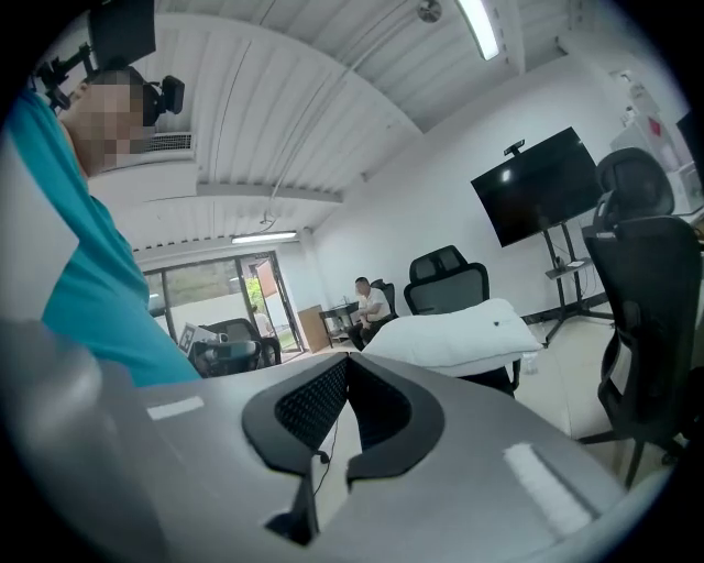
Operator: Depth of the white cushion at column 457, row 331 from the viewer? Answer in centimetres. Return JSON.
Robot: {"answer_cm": 51.6}
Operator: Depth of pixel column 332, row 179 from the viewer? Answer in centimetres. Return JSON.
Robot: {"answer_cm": 249.3}
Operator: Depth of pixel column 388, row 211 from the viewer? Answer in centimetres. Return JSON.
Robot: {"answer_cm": 237.8}
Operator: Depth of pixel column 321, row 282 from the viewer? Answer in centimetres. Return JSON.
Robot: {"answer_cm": 385.0}
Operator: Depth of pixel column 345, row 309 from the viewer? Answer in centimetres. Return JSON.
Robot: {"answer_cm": 286.3}
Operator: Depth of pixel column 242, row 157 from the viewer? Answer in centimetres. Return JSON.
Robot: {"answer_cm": 145.6}
